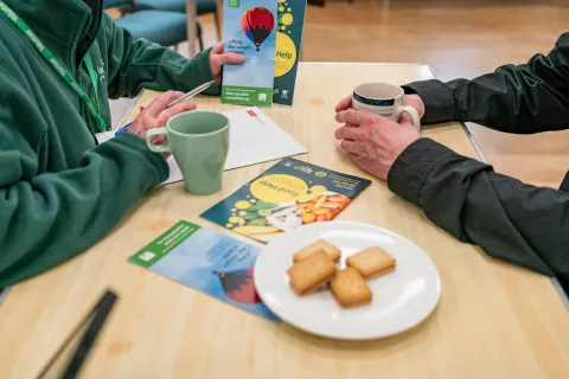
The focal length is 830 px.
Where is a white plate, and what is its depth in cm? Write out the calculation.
Pixel: (387, 290)
Opposite edges: (254, 271), (439, 293)
Span in pixels = sqrt((439 - 254)^2 + (293 - 271)^2) = 186 px
Real span: about 19.5 cm
Distance from the camera = focal length * real span / span in pixels = 830 * 19.5 / 186 = 87.0 cm
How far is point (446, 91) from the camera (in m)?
1.21
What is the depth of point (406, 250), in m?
0.93
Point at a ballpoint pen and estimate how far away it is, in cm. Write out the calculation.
Pixel: (176, 102)
Opposite edges: (115, 133), (215, 82)
Span in pixels = sqrt((215 - 115)^2 + (133 - 82)^2) = 112 px
Real span: about 15.9 cm
Distance from the camera = focal length * real span / span in pixels = 830 * 15.9 / 112 = 117.8 cm
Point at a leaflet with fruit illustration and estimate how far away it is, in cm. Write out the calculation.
Pixel: (286, 199)
Opposite edges: (203, 217), (370, 181)
Span in pixels = sqrt((370 - 203)^2 + (217 - 181)^2) = 171 px
Real span: about 20.8 cm
Distance from the camera = focal length * real span / span in pixels = 830 * 20.8 / 171 = 101.0 cm
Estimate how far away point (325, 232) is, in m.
0.95
